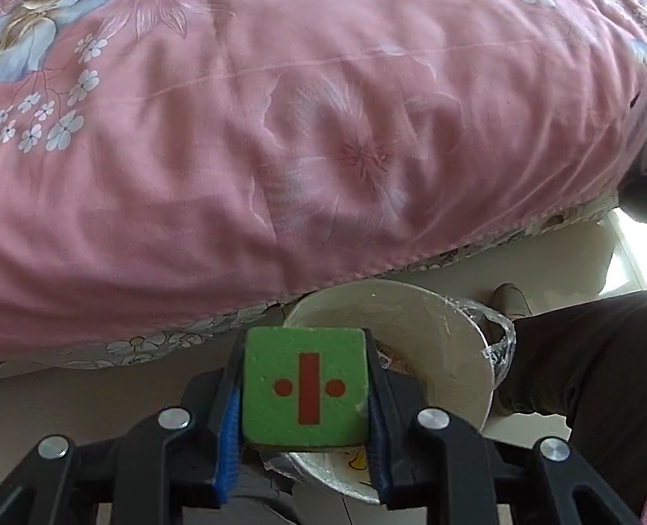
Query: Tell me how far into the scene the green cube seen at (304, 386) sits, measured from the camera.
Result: Approx. 92 mm
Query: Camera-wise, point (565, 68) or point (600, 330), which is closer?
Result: Point (565, 68)
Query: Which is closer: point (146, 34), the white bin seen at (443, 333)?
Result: Point (146, 34)
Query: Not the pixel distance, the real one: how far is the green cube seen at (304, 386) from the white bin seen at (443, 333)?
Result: Approx. 381 mm
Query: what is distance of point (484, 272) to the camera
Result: Approx. 760 mm
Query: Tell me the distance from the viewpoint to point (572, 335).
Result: Approx. 433 mm
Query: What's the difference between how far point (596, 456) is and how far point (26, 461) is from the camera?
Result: Approx. 237 mm
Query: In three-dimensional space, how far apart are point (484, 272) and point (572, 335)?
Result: Approx. 335 mm
